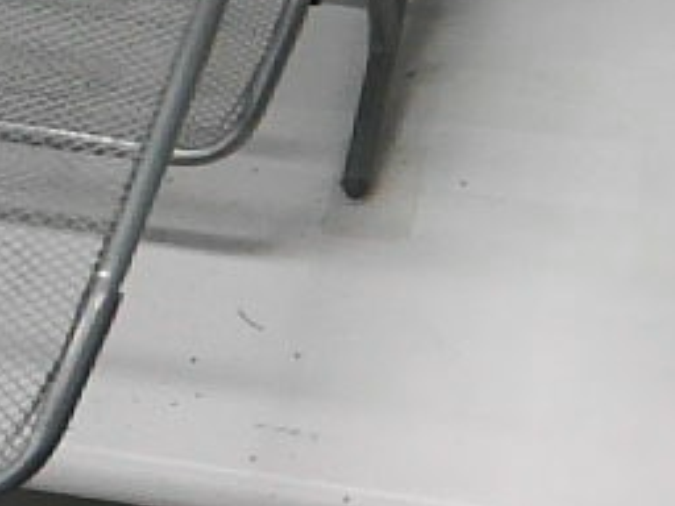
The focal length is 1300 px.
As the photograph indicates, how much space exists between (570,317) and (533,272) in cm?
2.1

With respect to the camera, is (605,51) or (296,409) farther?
(605,51)

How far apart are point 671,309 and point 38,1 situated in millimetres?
258

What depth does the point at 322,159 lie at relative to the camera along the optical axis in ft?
1.51

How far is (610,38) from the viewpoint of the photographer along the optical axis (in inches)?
18.85

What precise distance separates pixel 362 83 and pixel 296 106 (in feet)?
0.08

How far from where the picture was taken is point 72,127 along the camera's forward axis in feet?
1.40

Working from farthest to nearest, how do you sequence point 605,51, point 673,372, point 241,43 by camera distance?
point 605,51 > point 241,43 > point 673,372

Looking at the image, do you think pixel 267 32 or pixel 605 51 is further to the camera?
pixel 605 51

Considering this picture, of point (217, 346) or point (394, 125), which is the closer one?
point (217, 346)

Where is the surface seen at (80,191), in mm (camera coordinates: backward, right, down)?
(-465, -86, -20)

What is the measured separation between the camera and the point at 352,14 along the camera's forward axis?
49.6cm

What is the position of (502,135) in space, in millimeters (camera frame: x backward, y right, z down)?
(-459, 58, -42)

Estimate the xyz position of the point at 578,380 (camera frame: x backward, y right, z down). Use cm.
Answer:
(-40.2, 7.5, 4.0)

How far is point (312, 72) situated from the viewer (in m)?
0.48

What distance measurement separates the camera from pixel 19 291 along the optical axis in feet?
1.46

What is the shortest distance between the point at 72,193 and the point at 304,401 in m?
0.12

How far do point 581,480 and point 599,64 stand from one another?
0.17 meters

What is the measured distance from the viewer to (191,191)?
462 mm

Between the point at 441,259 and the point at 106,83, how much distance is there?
13.7 cm

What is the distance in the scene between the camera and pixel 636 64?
0.47m

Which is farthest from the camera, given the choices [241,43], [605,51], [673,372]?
[605,51]

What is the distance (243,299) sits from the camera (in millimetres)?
434
